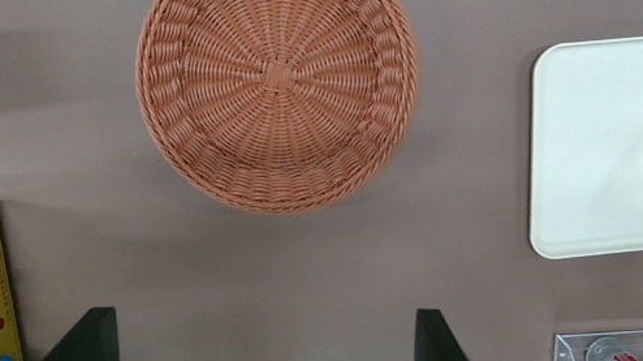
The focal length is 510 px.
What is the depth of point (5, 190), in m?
0.60
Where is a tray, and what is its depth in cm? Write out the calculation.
Location: (591, 147)
Edge pixels: (625, 39), (625, 252)
Span in pixels = 252 - 39 = 213 px
True span ~ 26.5 cm
Depth = focal length * true span / span in pixels = 510 * 26.5 / 213 = 63.5 cm
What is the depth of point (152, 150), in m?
0.59
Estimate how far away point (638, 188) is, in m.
0.62
